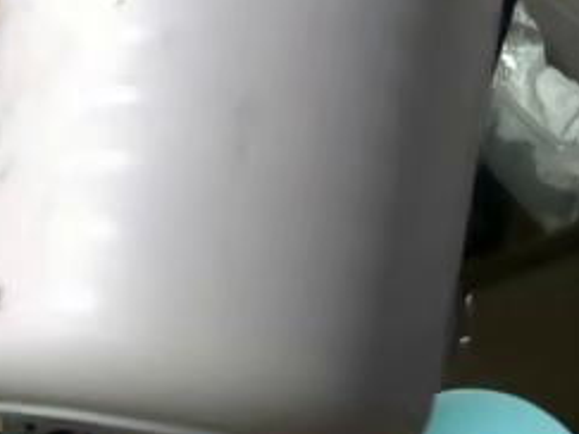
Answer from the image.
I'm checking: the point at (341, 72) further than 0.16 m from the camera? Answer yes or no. no
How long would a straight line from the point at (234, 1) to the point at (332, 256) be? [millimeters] 28 mm
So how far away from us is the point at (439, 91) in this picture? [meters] 0.089 m
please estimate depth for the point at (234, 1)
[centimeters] 7.8 cm
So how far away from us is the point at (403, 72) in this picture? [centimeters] 8.5 cm
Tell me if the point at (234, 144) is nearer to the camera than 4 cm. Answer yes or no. no
